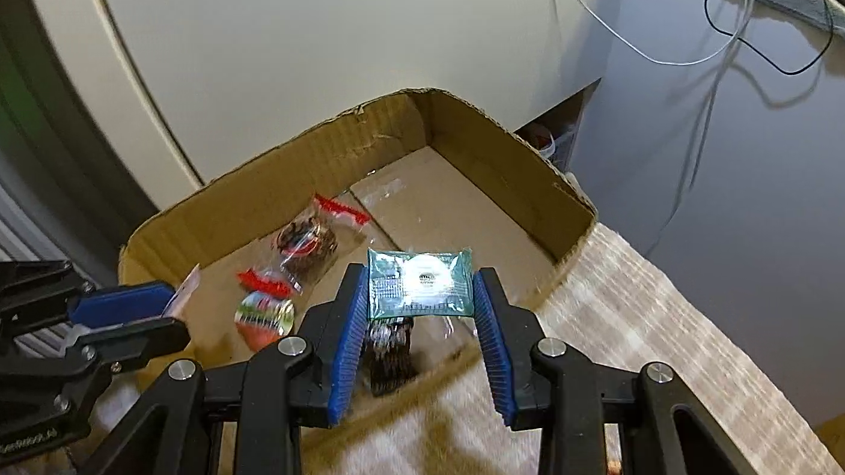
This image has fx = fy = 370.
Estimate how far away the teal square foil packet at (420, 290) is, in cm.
12.9
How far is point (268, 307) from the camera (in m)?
0.200
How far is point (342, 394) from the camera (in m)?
0.072
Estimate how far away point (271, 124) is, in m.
0.278
